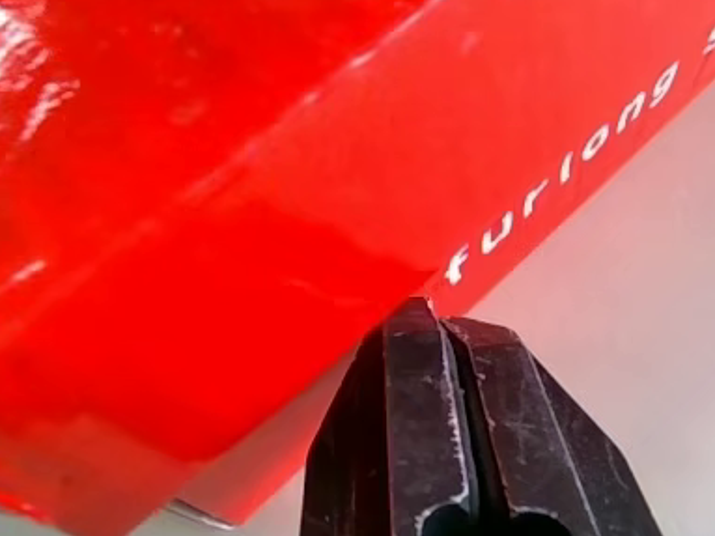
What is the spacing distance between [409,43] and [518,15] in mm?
16

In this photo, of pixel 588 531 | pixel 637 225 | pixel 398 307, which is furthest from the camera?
pixel 637 225

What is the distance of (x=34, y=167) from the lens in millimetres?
72

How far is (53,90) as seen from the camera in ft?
0.25

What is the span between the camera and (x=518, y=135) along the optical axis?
0.10 m

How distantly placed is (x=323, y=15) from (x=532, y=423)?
4.5cm

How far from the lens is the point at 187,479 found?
0.09 meters

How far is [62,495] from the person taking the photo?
7.5 cm

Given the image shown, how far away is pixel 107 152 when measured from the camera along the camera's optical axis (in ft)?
0.23

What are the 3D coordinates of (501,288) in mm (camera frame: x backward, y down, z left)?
(-142, 4, -28)

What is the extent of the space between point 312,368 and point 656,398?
0.252 feet

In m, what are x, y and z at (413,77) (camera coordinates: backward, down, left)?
(-0.076, -0.020, -0.006)

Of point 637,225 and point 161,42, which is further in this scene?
point 637,225

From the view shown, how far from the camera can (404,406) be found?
6.9 cm

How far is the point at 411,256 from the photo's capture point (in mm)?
93

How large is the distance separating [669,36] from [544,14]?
4.1 cm

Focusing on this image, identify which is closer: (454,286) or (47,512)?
(47,512)

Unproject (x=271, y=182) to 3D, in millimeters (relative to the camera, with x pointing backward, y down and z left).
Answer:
(-71, -8, 8)

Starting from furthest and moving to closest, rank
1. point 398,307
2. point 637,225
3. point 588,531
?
point 637,225, point 398,307, point 588,531

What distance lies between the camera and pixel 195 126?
0.231 ft

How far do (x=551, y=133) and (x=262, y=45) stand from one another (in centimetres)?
4.7

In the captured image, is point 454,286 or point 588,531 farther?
point 454,286
